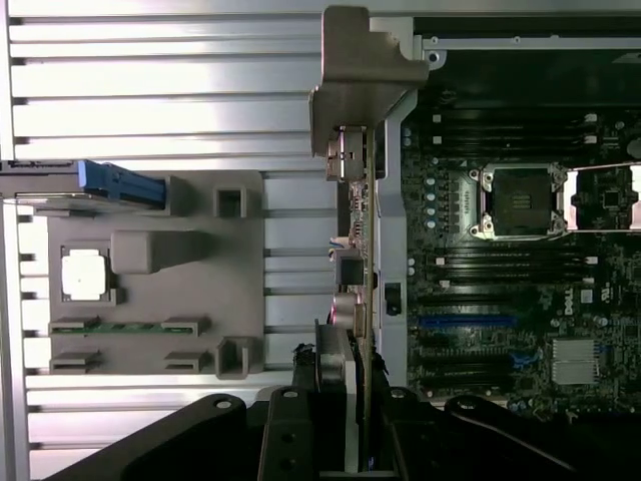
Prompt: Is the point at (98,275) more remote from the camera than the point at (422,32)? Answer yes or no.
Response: yes

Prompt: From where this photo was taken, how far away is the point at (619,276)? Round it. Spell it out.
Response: thirty-nine centimetres

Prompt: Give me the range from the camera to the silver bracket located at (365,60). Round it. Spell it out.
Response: ten centimetres

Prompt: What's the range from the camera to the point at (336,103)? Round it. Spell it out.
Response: eleven centimetres

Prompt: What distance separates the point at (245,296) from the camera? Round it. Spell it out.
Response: forty centimetres

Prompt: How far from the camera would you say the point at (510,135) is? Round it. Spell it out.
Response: thirty-eight centimetres

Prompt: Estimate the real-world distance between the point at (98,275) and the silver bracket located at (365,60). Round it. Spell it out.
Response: thirty-seven centimetres

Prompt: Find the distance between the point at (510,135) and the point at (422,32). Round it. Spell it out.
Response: nineteen centimetres

